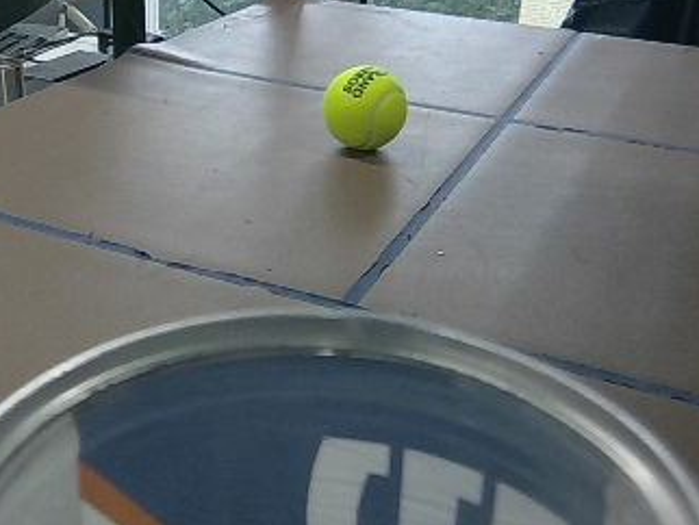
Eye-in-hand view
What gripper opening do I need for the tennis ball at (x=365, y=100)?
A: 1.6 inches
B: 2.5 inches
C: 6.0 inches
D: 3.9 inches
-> B
